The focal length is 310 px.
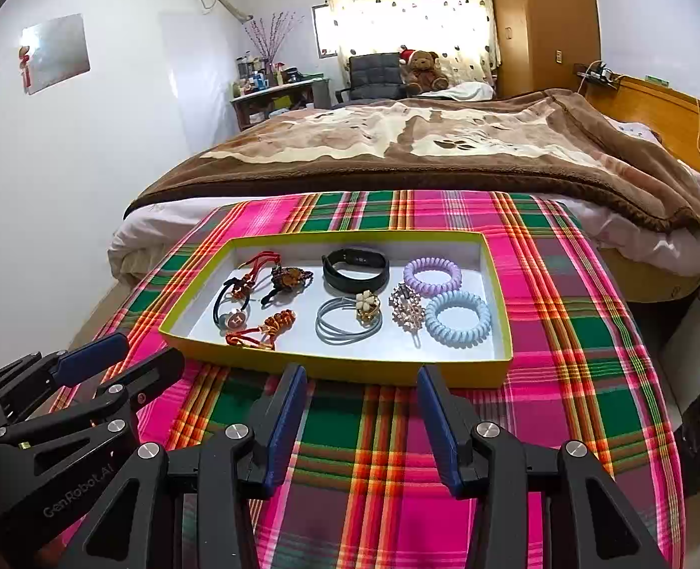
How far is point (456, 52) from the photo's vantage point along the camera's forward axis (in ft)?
6.203

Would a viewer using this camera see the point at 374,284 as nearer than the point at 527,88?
Yes

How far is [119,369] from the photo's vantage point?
0.242 m

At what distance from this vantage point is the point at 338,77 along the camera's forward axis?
223.6 cm

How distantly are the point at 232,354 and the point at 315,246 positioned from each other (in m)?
0.149

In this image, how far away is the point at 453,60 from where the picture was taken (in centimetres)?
193.2

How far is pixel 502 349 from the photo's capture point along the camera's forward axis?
187mm

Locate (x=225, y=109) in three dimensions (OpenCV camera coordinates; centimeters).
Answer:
(-99.5, -139.6, 201.6)

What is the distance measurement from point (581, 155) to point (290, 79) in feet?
7.525

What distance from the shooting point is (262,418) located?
0.084 metres

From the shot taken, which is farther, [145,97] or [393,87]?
[393,87]

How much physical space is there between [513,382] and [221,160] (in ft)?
3.034

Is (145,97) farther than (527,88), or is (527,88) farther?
(527,88)

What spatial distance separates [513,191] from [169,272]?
57.8 cm

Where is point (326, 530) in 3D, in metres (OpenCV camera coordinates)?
(-0.014, 0.136, 0.130)

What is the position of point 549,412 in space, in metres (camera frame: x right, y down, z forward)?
(0.133, 0.085, 0.161)

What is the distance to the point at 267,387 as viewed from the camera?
214mm

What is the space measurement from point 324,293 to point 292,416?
19.5 cm

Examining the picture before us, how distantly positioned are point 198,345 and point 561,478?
241mm

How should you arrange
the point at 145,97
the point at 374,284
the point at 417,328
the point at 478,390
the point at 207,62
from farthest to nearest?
1. the point at 207,62
2. the point at 145,97
3. the point at 374,284
4. the point at 417,328
5. the point at 478,390

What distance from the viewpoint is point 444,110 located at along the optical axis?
1.371 meters

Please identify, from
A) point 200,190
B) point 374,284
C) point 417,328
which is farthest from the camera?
point 200,190

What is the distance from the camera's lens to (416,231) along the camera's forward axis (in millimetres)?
288
